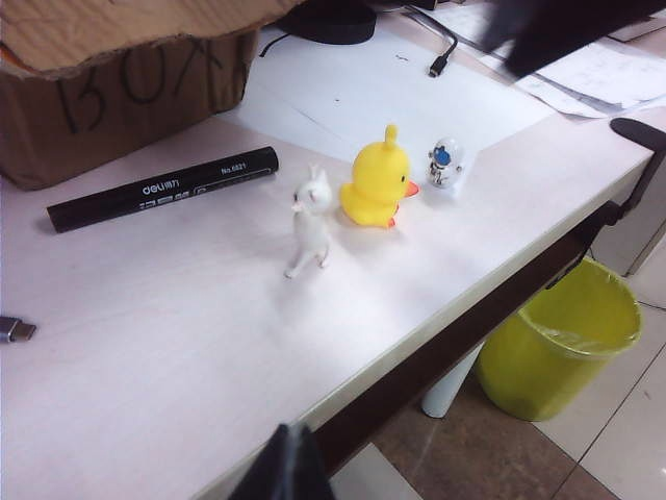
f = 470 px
1. Is the box at (x=102, y=77) right of the gripper or left of it?
[a] left
[b] right
a
2. What is the remaining forward travel for the fingers to reach the box at (x=102, y=77)?
[a] 23 cm
[b] 15 cm
a
3. Tool frame: the box at (x=102, y=77)'s up/down offset from the tool axis?
[a] 3 cm down
[b] 3 cm up
b
